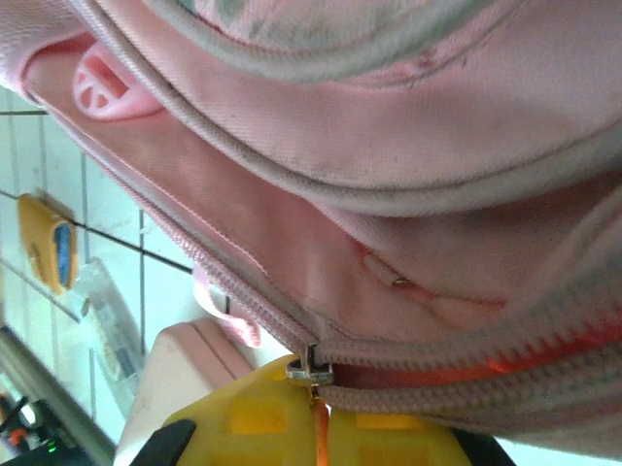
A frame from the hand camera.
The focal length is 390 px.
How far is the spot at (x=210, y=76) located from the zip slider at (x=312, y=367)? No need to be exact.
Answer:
8 cm
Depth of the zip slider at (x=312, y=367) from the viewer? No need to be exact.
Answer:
8 cm
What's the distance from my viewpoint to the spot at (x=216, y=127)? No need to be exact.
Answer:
10 cm
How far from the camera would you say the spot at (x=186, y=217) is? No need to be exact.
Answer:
11 cm
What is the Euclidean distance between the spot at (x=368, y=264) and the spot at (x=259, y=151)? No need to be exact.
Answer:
4 cm
